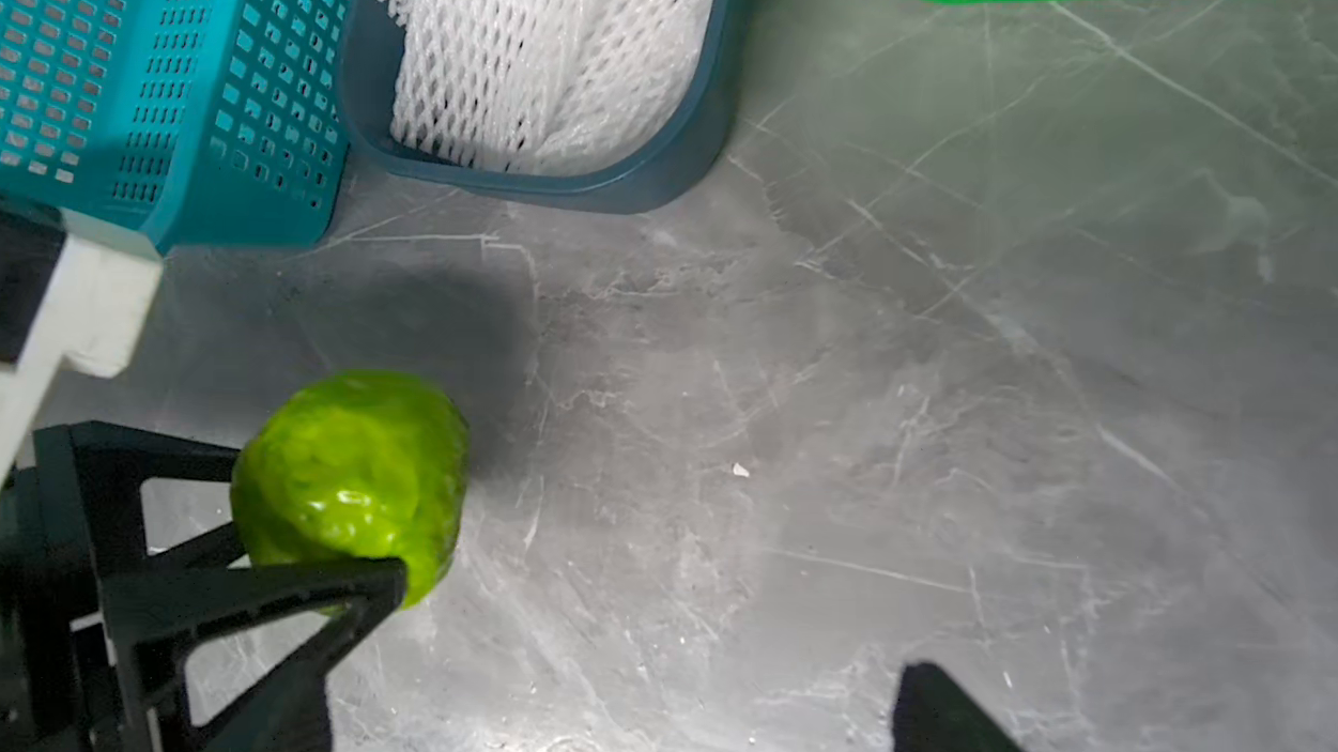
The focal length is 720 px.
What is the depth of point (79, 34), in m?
0.439
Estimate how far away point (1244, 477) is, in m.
0.213
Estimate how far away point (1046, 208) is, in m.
0.246
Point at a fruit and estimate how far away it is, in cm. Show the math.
Location: (351, 479)
Edge pixels: (248, 445), (462, 507)
Size in the image = √((462 − 248)² + (507 − 445)²) = 223 px
Real size ≈ 6.9 cm
Depth = focal length × real size ÷ size in the image = 720 × 6.9 ÷ 223 = 22.3 cm
